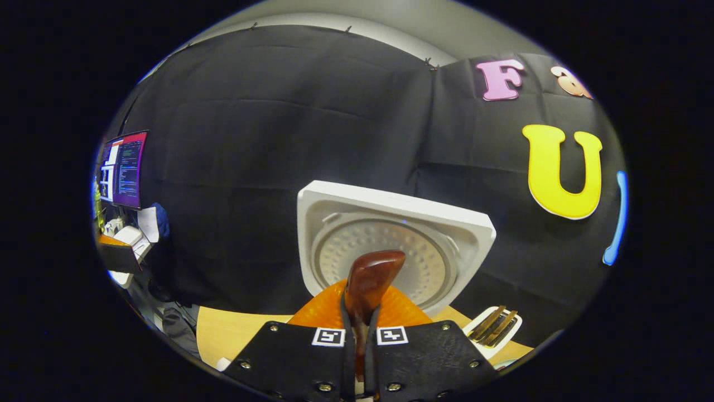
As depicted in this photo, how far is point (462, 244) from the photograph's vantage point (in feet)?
0.516

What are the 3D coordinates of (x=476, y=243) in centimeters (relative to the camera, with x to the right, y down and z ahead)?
(11.6, 4.4, 14.6)

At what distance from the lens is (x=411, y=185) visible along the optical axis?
2.355 feet

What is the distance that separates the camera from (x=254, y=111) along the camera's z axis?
621 mm

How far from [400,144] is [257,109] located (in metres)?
0.681

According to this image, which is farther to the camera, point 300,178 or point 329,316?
point 300,178

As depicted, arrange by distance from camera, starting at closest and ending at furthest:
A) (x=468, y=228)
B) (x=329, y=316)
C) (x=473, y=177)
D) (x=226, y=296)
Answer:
1. (x=329, y=316)
2. (x=468, y=228)
3. (x=473, y=177)
4. (x=226, y=296)

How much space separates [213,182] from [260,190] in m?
0.242

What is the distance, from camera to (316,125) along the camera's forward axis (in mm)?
785

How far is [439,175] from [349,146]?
459 millimetres

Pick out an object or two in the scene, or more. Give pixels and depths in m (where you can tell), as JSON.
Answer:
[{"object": "lit monitor", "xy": [125, 167]}, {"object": "brown spoon", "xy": [370, 278], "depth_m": 0.084}, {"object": "white toaster", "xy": [493, 329]}, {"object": "lid", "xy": [390, 245]}]

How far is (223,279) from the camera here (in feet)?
2.200

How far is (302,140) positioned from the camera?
0.785 m

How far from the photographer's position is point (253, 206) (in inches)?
28.74

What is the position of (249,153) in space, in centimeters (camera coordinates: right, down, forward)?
(-49.1, -26.1, 67.3)

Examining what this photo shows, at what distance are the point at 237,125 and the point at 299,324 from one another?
88.2cm

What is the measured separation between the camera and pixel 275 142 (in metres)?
0.729

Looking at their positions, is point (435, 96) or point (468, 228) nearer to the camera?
point (468, 228)
